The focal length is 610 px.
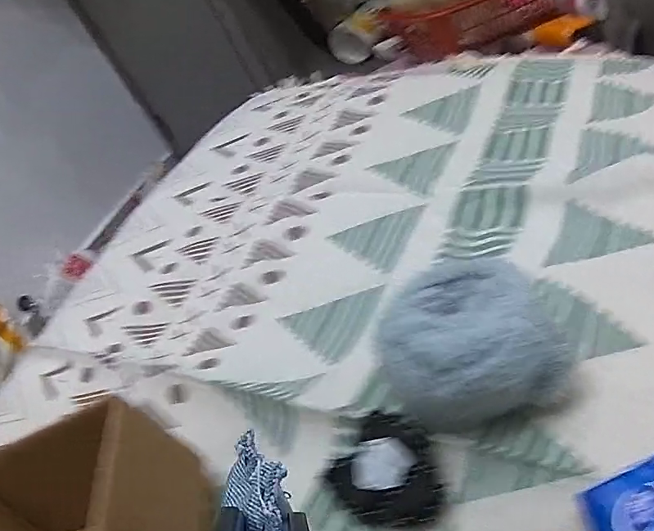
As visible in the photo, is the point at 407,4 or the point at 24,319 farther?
the point at 24,319

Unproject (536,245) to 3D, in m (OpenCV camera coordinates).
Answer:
(0.135, -0.017, 0.380)

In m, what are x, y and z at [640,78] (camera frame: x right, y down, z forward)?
(0.270, -0.170, 0.463)

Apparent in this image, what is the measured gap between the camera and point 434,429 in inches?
11.55

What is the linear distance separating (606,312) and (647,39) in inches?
19.89

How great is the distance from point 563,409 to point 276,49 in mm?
663

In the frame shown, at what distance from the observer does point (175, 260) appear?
0.56 meters

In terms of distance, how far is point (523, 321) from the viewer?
0.870 feet

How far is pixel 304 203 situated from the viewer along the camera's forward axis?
53.3 centimetres

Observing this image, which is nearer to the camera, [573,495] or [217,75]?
[573,495]

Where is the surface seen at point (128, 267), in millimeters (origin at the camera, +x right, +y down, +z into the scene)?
(-198, -1, 594)

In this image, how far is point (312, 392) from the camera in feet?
1.20

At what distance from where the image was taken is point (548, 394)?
0.28 m

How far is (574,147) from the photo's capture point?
0.43 metres

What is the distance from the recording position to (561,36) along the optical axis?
22.51 inches

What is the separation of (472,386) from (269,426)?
15.3 centimetres

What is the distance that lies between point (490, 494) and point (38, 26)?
1616mm

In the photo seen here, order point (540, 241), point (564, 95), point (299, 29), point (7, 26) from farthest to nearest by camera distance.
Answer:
point (7, 26)
point (299, 29)
point (564, 95)
point (540, 241)

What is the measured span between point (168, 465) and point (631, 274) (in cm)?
28.6

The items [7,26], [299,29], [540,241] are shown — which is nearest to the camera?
[540,241]

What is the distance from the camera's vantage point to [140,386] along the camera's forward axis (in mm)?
443

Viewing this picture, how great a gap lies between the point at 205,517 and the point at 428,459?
0.13 m
